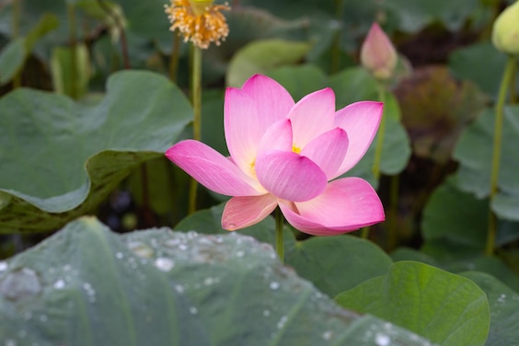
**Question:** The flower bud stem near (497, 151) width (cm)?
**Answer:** 1.0 cm.

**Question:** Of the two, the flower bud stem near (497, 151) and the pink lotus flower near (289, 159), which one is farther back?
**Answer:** The flower bud stem.

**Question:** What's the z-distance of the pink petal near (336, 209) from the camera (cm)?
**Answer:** 101.1 cm.

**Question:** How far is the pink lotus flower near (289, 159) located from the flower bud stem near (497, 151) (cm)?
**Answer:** 63.5 cm.

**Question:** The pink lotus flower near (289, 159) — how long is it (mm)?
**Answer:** 186 mm.

